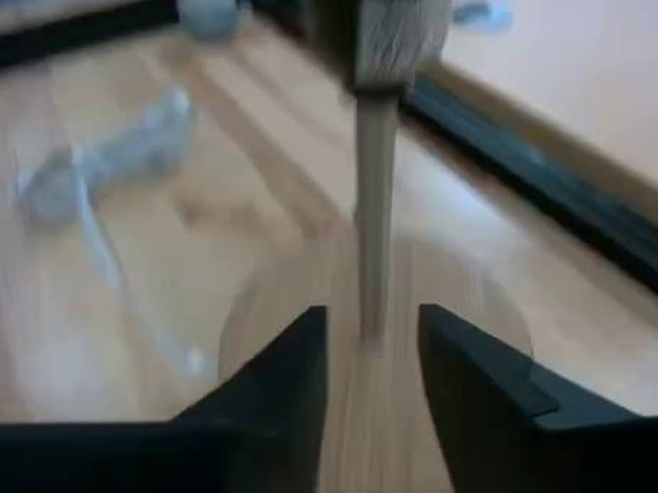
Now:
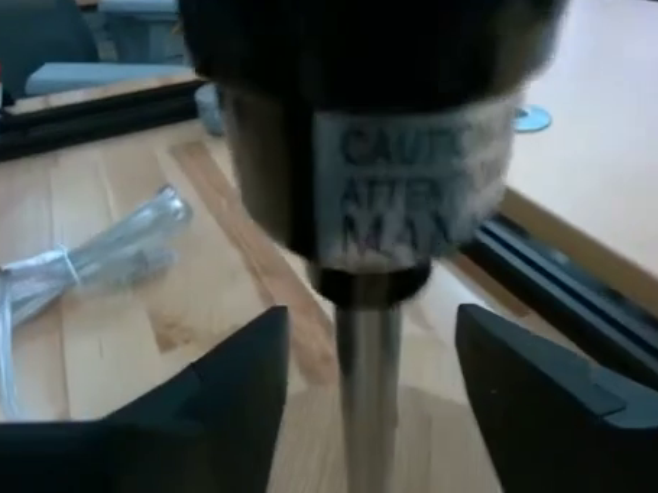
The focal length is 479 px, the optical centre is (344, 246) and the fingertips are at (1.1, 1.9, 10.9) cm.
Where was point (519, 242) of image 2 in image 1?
[486, 126]
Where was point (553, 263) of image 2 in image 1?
[520, 149]
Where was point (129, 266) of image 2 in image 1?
[147, 161]
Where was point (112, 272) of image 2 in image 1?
[132, 167]
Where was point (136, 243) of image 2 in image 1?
[151, 142]
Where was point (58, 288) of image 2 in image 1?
[91, 184]
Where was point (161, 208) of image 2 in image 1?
[170, 113]
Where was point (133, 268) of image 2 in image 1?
[151, 162]
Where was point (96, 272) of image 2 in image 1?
[118, 168]
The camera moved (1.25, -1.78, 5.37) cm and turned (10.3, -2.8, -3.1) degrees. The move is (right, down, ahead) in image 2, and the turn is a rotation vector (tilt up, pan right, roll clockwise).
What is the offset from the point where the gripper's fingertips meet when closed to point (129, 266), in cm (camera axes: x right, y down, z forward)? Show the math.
In image 1: (147, 161)
Lens distortion: small
Corrected for the turn = (147, 161) rotated by (-10.3, 2.8, 3.1) degrees = (179, 239)
Shift in x = 179 - 129 = 50 px
Pixels from centre = 179 - 344 = -165 px
Depth = (focal length * move right - pixels from centre * move ahead) / shift = (479 * 1.25 - (-165) * 5.37) / 50 = (598.75 - (-886.05)) / 50 = 1484.8 / 50 = 29.7 cm
Right of the camera = (x - centre x) * depth / focal length = (129 - 344) * 29.7 / 479 = -13.3 cm
Down from the camera = (y - centre y) * depth / focal length = (266 - 246) * 29.7 / 479 = 1.2 cm
Offset = (right, down, depth) - fingertips = (-13.3, 1.2, 29.7) - (1.1, 1.9, 10.9) = (-14.4, -0.7, 18.8) cm
Would closing now pinch that exact spot? no
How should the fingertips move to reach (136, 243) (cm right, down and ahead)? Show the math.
In image 1: (151, 142)
Lens distortion: small
Corrected for the turn = (151, 142) rotated by (-10.3, 2.8, 3.1) degrees = (185, 222)
Shift in x = 185 - 136 = 49 px
Pixels from centre = 185 - 344 = -159 px
Depth = (focal length * move right - pixels from centre * move ahead) / shift = (479 * 1.25 - (-159) * 5.37) / 49 = (598.75 - (-853.83)) / 49 = 1452.58 / 49 = 29.6 cm
Right of the camera = (x - centre x) * depth / focal length = (136 - 344) * 29.6 / 479 = -12.9 cm
Down from the camera = (y - centre y) * depth / focal length = (243 - 246) * 29.6 / 479 = -0.2 cm
Offset = (right, down, depth) - fingertips = (-12.9, -0.2, 29.6) - (1.1, 1.9, 10.9) = (-14.0, -2.1, 18.7) cm
Would closing now pinch that exact spot? no
